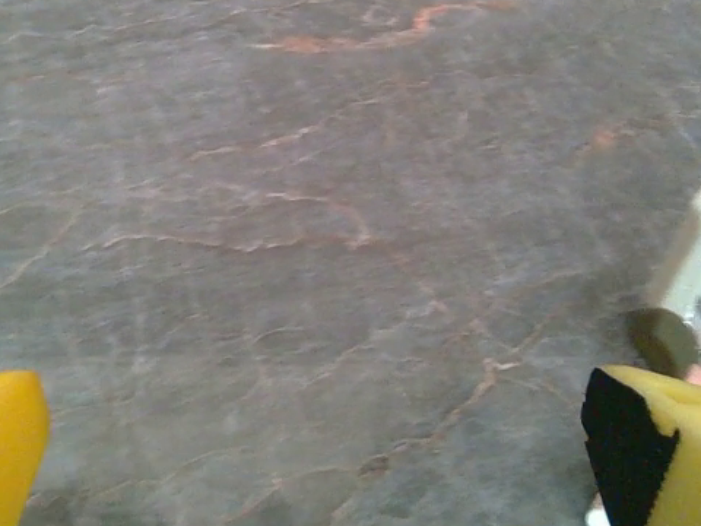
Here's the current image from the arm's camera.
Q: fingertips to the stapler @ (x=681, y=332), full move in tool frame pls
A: right 14.0 centimetres, down 7.2 centimetres, forward 10.4 centimetres
